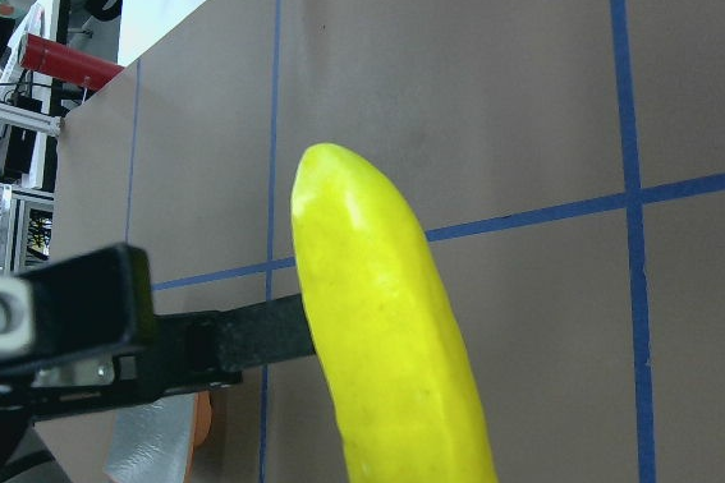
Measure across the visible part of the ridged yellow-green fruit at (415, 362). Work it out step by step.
True size ≈ 3.7 cm
Opposite edges: (327, 382), (466, 352)
Size in the image = √((466 − 327)² + (382 − 352)²) = 142 px
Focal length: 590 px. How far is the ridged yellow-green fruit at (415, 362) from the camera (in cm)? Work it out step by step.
Depth = focal length × true size / size in the image = 590 × 3.7 / 142 = 15.4 cm
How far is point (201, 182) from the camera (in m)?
0.789
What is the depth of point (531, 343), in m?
0.416
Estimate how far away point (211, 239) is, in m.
0.757
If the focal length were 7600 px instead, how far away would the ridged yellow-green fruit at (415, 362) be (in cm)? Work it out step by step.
Depth = focal length × true size / size in the image = 7600 × 3.7 / 142 = 198.0 cm
